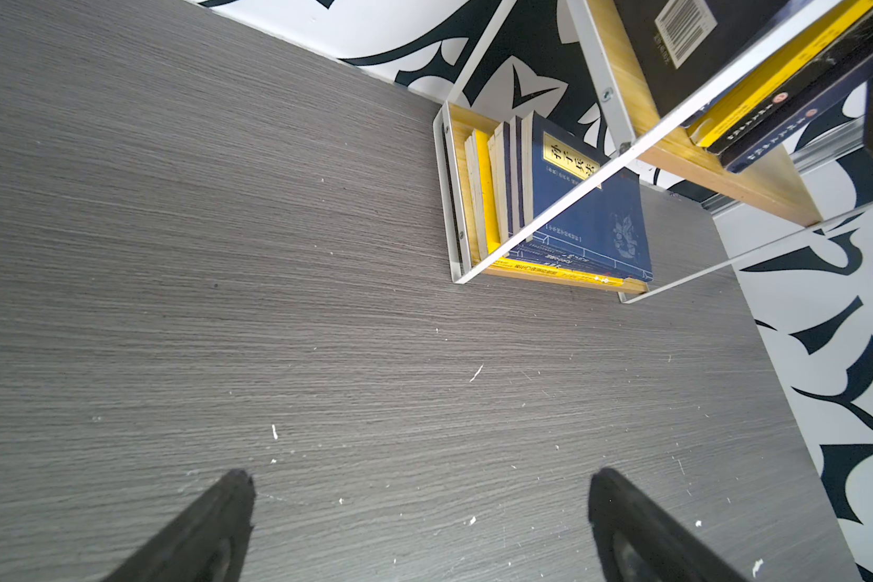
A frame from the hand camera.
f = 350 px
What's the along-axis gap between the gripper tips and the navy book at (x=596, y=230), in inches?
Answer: Roughly 11.7 in ahead of the tips.
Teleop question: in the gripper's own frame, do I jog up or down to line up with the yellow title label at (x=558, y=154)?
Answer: To aim directly at the yellow title label at (x=558, y=154), the end effector must shift, in its own frame, up.
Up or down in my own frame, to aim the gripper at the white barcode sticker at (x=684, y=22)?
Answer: For pointing at the white barcode sticker at (x=684, y=22), the required vertical shift in gripper coordinates is up.
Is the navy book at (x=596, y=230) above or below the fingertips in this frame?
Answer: In the frame, the navy book at (x=596, y=230) is above the fingertips.
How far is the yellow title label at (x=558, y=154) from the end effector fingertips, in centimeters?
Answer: About 36.0 cm from the yellow title label at (x=558, y=154).
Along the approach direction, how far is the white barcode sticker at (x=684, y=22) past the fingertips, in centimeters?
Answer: The white barcode sticker at (x=684, y=22) is 19.2 cm ahead.
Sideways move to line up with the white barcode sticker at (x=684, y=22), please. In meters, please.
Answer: Roughly 0.162 m right.
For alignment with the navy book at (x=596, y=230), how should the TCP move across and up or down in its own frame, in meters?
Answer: Aligning the claw with the navy book at (x=596, y=230) in the gripper's frame takes 0.193 m right and 0.028 m down.
